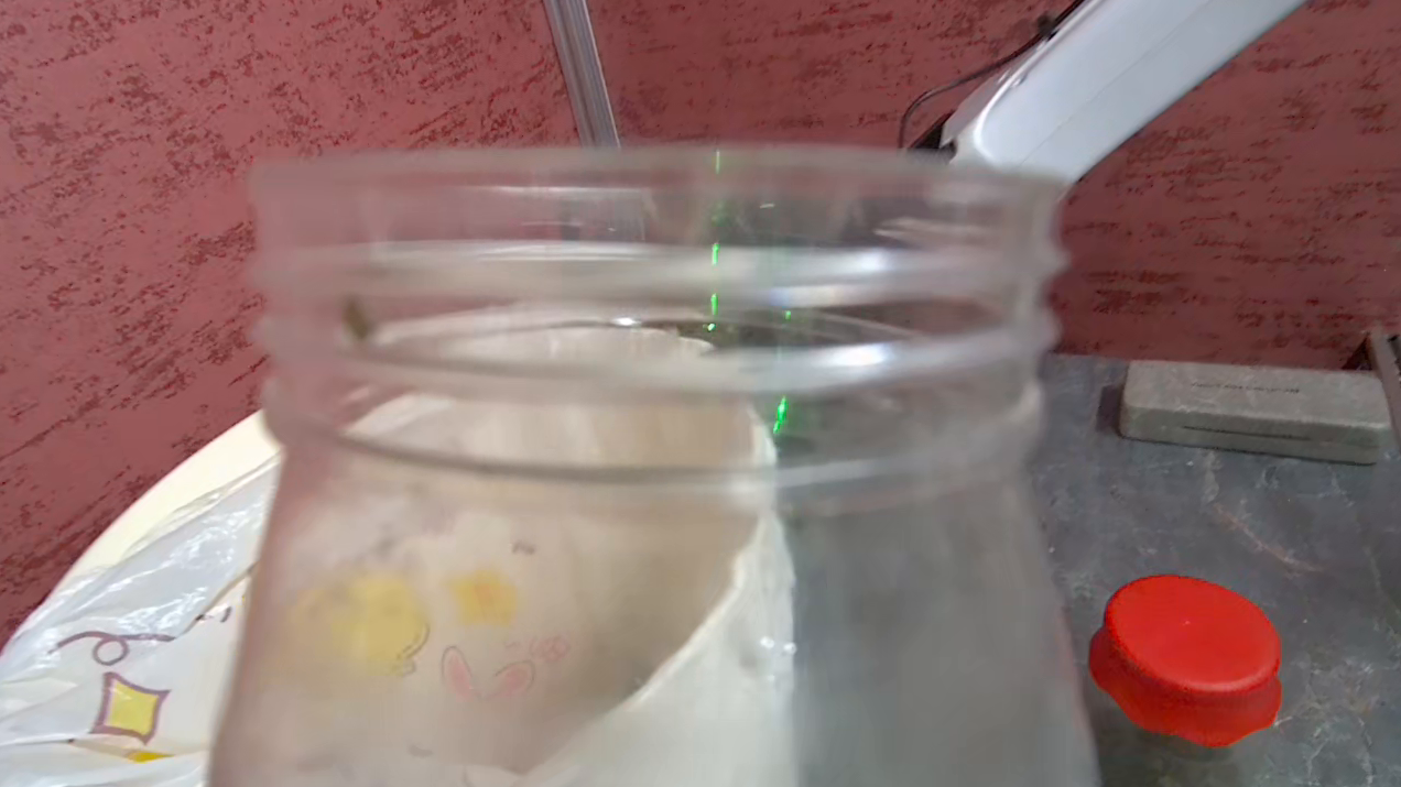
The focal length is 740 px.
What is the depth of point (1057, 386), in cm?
69.0
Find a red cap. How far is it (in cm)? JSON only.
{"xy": [1226, 665], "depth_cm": 32.3}
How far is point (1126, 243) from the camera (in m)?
0.69
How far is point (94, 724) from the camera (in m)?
0.23
